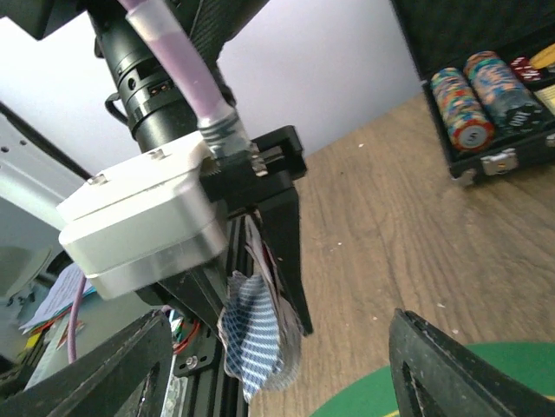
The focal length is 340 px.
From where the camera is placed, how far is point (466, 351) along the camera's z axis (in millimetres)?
68

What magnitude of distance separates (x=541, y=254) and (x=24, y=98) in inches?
31.09

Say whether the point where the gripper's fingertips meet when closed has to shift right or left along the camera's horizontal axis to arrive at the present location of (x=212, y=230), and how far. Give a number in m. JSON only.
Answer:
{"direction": "left", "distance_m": 0.020}

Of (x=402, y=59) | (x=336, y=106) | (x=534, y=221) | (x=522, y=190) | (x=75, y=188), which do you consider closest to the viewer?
(x=534, y=221)

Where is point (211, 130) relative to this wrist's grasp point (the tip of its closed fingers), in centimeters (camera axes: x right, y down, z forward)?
(-2.0, -5.7, 0.3)

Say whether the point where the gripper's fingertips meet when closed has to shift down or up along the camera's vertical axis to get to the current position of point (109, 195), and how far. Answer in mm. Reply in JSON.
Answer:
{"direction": "up", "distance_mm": 38}

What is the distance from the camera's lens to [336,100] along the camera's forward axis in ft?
2.014

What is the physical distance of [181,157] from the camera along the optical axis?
99 mm

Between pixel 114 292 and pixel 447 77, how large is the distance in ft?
1.575

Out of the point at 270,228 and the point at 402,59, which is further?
the point at 402,59

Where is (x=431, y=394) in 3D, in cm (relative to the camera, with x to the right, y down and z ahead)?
(2.8, 3.4, 6.1)

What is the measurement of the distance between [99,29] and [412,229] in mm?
336

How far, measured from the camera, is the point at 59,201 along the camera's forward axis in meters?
0.350

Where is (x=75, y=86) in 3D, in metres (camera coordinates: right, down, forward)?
(-0.352, -0.214, 0.589)

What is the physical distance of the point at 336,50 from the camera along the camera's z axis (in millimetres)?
559

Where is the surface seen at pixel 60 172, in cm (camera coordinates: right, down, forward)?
(-22.9, -3.8, 35.7)

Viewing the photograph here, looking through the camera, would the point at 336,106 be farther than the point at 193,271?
Yes

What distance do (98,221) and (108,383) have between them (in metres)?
0.046

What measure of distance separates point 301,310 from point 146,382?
11.1 centimetres

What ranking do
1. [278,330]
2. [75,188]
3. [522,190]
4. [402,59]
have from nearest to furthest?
[278,330], [522,190], [75,188], [402,59]

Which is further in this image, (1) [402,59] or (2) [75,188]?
(1) [402,59]

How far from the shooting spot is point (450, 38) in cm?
46.4

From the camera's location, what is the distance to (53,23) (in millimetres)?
156

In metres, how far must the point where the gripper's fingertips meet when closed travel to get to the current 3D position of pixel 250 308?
0.076

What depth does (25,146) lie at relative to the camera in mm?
334

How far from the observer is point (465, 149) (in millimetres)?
372

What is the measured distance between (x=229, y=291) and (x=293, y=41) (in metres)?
0.497
